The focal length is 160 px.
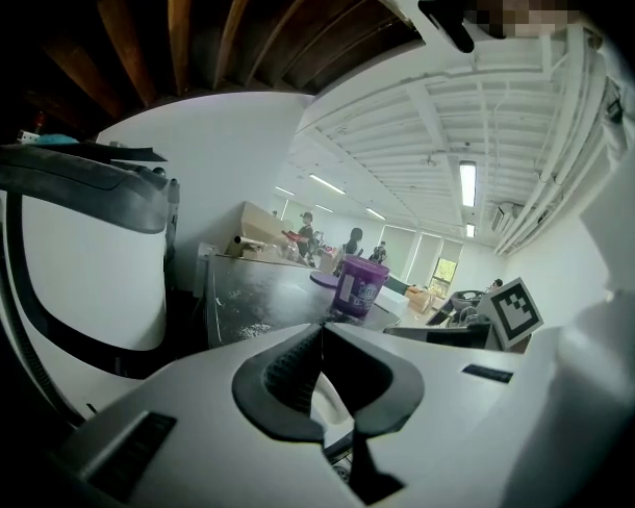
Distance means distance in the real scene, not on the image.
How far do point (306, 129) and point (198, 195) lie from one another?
5.433 ft

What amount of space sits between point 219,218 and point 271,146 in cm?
85.9

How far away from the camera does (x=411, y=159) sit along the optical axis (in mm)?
2061

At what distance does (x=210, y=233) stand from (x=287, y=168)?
3.513 meters

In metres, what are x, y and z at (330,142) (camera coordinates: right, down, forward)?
(0.215, -1.882, 2.290)

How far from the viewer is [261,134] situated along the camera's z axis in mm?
1221

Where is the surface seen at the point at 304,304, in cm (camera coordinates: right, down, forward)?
(-3.7, 14.5, 44.0)

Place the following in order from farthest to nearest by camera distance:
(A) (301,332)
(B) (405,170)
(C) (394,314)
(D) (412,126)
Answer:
(B) (405,170) → (D) (412,126) → (C) (394,314) → (A) (301,332)

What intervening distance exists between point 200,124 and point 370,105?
1728 millimetres

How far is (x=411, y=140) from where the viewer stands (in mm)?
1623

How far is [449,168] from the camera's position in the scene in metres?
1.520

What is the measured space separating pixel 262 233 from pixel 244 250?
594mm

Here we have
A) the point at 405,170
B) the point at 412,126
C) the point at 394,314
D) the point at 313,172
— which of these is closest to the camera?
the point at 394,314

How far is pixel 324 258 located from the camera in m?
5.152

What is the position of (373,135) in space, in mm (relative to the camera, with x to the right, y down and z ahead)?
(799, -1697, 1854)

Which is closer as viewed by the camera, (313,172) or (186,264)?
(186,264)

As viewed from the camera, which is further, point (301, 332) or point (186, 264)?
point (186, 264)

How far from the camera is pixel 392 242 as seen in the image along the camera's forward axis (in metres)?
4.793

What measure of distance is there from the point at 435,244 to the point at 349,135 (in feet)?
13.860

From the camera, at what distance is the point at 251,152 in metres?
1.239

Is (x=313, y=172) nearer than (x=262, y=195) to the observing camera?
No

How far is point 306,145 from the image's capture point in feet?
8.692

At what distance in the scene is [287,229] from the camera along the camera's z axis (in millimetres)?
1717
